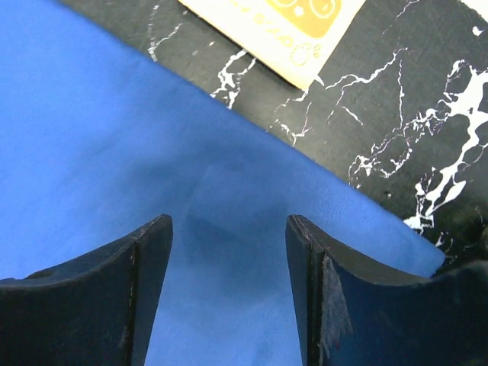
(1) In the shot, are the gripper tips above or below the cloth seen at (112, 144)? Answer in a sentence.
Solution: The gripper tips appear below the cloth seen at (112, 144) in the shot.
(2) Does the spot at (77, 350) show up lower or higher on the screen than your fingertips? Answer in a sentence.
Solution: The spot at (77, 350) is lower in the 2D image.
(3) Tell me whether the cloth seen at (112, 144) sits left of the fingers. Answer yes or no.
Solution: Yes.
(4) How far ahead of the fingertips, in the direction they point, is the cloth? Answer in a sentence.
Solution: The gripper's remaining advance to be level with the cloth is 31 mm.
